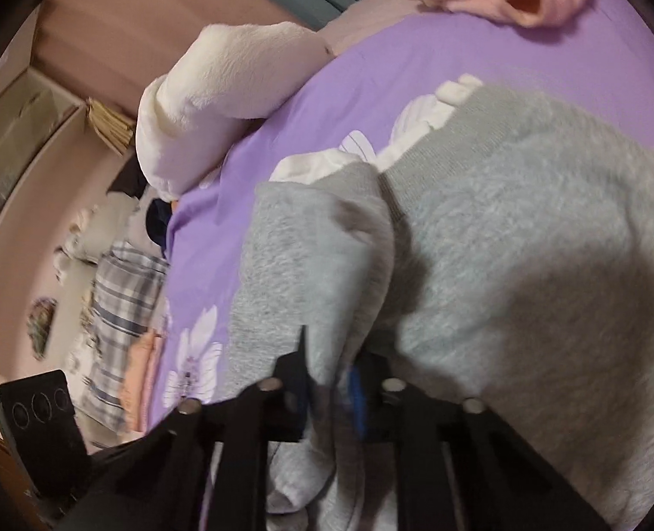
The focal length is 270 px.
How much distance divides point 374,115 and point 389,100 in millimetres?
20

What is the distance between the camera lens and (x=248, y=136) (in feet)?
1.137

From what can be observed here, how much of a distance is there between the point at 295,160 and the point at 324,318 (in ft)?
0.459

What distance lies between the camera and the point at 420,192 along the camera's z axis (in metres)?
0.136

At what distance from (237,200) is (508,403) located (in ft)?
1.347

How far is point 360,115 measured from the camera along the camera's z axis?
21.9 cm

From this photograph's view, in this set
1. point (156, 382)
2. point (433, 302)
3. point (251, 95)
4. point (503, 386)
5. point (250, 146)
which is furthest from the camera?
point (156, 382)

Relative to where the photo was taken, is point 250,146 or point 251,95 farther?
point 250,146

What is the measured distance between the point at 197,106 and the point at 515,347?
0.366 metres

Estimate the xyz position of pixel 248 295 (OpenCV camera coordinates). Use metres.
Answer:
(-0.043, 0.016, 0.139)

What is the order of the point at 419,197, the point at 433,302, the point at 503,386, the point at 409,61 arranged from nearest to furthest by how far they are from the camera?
the point at 503,386
the point at 433,302
the point at 419,197
the point at 409,61

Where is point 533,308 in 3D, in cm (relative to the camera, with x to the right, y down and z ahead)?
(8.6, 1.8, 8.4)

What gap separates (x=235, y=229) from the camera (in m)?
0.379

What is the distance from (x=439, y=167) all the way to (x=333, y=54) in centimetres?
29.5

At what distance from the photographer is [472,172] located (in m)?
0.119

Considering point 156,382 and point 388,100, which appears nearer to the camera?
point 388,100

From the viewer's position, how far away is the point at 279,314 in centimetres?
12.4

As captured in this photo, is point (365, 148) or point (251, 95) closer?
point (365, 148)

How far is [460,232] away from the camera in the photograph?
11.2cm

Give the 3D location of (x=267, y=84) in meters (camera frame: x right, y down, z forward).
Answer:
(-0.070, -0.211, 0.250)

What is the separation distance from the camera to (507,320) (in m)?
0.091

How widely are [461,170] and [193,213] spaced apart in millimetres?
478

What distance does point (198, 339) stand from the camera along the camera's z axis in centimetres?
34.5
